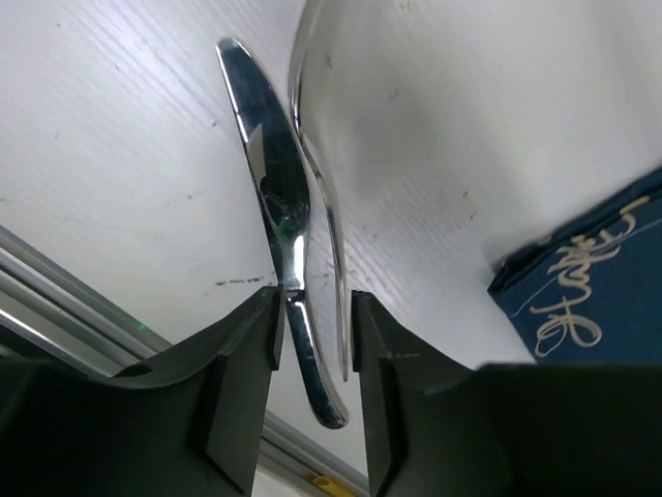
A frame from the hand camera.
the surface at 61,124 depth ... 158 mm
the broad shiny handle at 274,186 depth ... 168 mm
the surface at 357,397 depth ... 246 mm
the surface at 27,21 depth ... 139 mm
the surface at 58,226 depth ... 185 mm
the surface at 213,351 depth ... 88 mm
